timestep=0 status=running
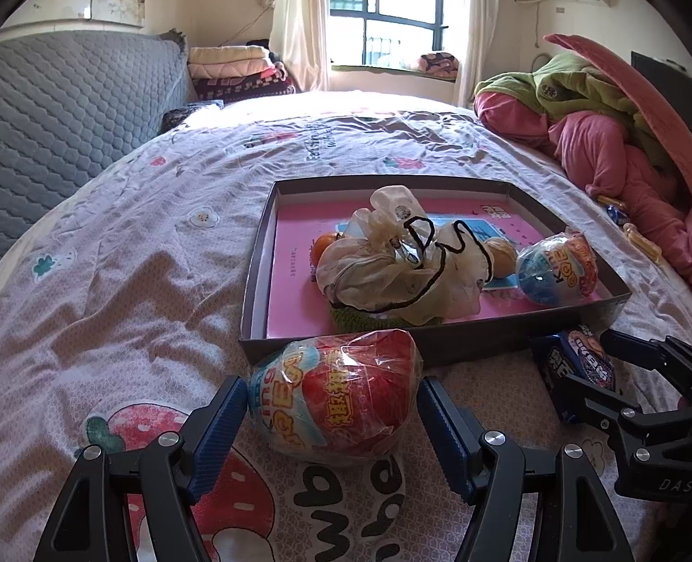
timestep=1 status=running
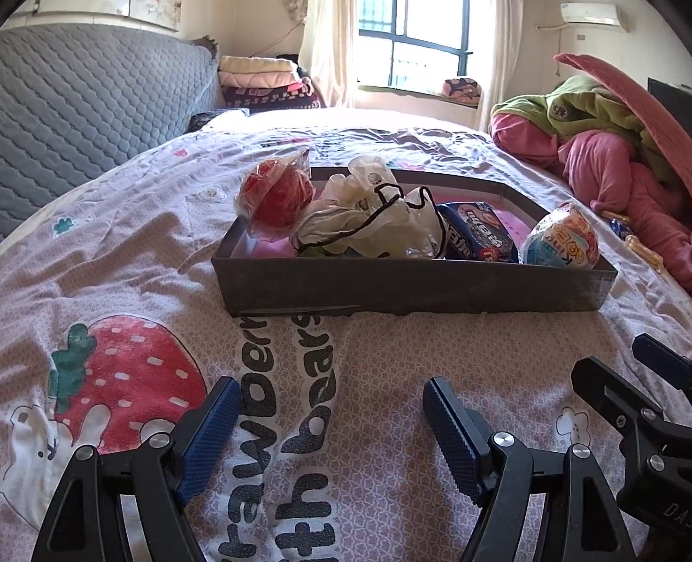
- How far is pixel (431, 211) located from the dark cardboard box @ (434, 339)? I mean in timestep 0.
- My estimate is 20.3 centimetres.
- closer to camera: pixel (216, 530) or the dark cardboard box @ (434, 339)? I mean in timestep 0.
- Pixel (216, 530) is in front.
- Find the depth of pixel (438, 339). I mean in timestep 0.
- Looks like 13.9 centimetres.
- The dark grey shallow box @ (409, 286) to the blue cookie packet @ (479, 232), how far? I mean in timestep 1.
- Just about 6.7 centimetres.
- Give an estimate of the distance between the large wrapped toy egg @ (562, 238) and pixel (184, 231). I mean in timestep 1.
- The distance is about 30.9 centimetres.
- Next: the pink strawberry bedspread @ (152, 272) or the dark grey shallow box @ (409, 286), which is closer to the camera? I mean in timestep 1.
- the dark grey shallow box
